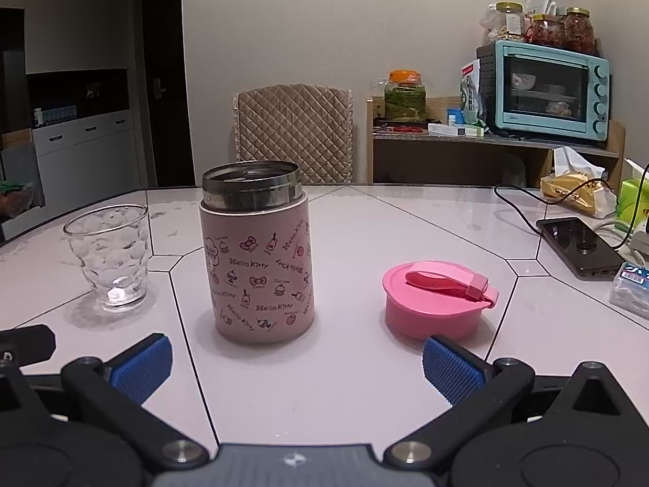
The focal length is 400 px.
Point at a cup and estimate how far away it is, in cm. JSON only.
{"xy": [109, 239], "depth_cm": 31.2}
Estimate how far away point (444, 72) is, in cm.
127.5
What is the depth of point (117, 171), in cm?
277.6
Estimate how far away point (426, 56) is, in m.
1.270
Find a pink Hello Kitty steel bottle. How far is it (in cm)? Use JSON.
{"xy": [255, 215], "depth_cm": 26.0}
